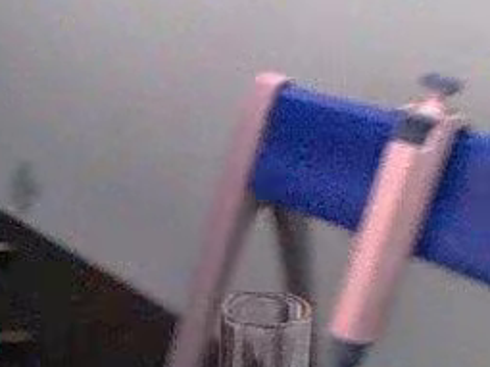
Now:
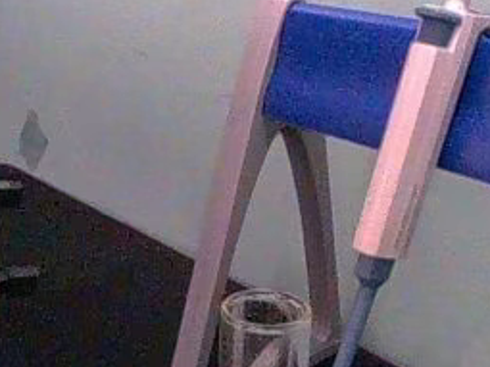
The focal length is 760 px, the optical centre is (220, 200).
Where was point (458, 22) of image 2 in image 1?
[434, 124]
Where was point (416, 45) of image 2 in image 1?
[392, 142]
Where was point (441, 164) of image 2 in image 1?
[416, 253]
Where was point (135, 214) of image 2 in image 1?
[122, 269]
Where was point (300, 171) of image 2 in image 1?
[284, 247]
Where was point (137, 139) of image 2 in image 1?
[127, 196]
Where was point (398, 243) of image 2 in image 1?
[373, 328]
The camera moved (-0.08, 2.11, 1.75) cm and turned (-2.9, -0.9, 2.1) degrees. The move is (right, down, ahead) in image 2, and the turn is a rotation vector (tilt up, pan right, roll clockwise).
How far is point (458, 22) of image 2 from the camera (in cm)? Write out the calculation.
Same point in image 1: (434, 124)
Lens distortion: small
Without the rotation = (434, 124) rotated by (2.9, 0.9, -2.1) degrees = (445, 76)
Disparity in y = 76 - 22 = 54 px
Pixels from centre = 76 - 200 = -124 px
Depth = (focal length * move down - pixels from centre * move ahead) / disparity = (760 * 2.11 - (-124) * 1.75) / 54 = (1603.6 - (-217)) / 54 = 1820.6 / 54 = 33.7 cm
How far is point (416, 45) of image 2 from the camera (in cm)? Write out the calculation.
Same point in image 1: (392, 142)
Lens distortion: small
Without the rotation = (392, 142) rotated by (2.9, 0.9, -2.1) degrees = (403, 96)
Disparity in y = 96 - 45 = 51 px
Pixels from centre = 96 - 200 = -104 px
Depth = (focal length * move down - pixels from centre * move ahead) / disparity = (760 * 2.11 - (-104) * 1.75) / 51 = (1603.6 - (-182)) / 51 = 1785.6 / 51 = 35.0 cm
